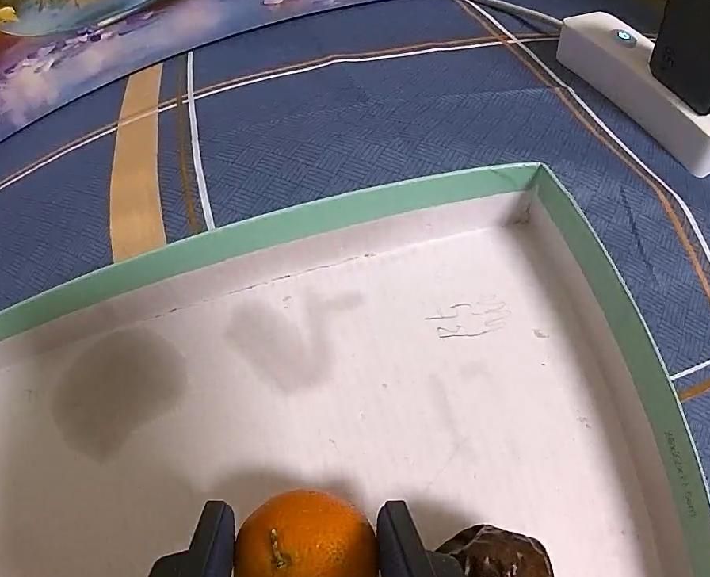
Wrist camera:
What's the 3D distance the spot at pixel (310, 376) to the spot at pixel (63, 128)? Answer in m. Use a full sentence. Between the spot at pixel (310, 376) and the spot at pixel (63, 128), the distance is 0.254 m.
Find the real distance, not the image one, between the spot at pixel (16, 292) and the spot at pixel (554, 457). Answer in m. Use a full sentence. The estimated distance from the spot at pixel (554, 457) to the spot at pixel (16, 292) is 0.241 m.
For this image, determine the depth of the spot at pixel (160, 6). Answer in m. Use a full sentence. The z-distance from the camera to the spot at pixel (160, 6) is 0.273 m.
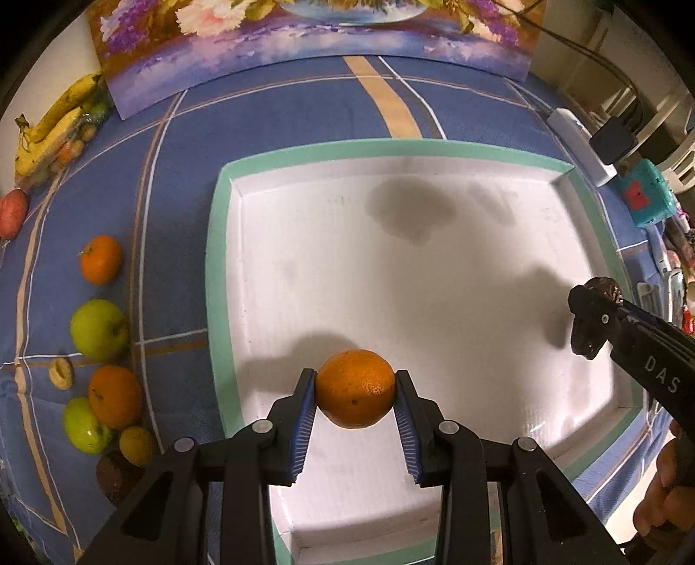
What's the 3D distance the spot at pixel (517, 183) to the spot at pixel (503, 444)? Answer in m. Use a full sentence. Between the spot at pixel (517, 183) and the spot at pixel (503, 444), the distance is 0.205 m.
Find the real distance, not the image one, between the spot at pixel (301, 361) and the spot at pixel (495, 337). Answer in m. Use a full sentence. The estimated distance from the spot at pixel (495, 337) to the spot at pixel (301, 361) is 0.114 m.
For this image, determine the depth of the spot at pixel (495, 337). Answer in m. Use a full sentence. The z-distance from the camera to the spot at pixel (495, 337) is 0.143 m.
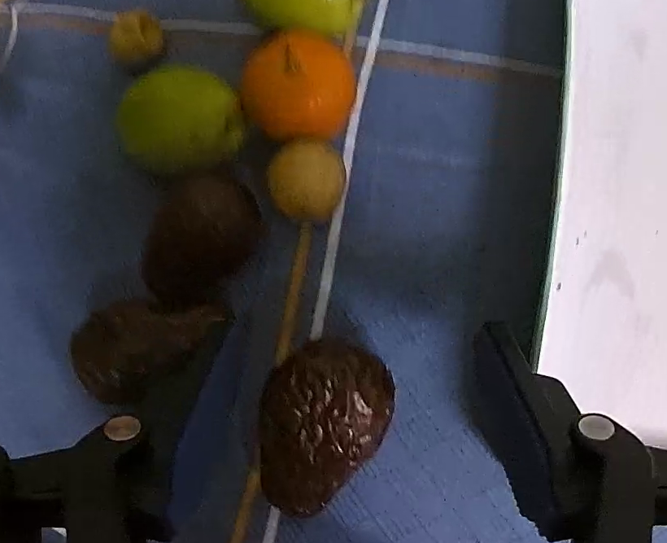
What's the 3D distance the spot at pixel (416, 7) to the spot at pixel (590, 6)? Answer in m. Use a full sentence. Between the spot at pixel (416, 7) and the spot at pixel (590, 6), the distance is 0.073 m.
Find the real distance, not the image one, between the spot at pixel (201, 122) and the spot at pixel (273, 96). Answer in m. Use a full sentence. The estimated distance from the spot at pixel (273, 96) to the spot at pixel (201, 122) is 0.025 m.
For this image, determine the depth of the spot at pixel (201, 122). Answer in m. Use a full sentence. The z-distance from the camera to the spot at pixel (201, 122) is 0.150 m.
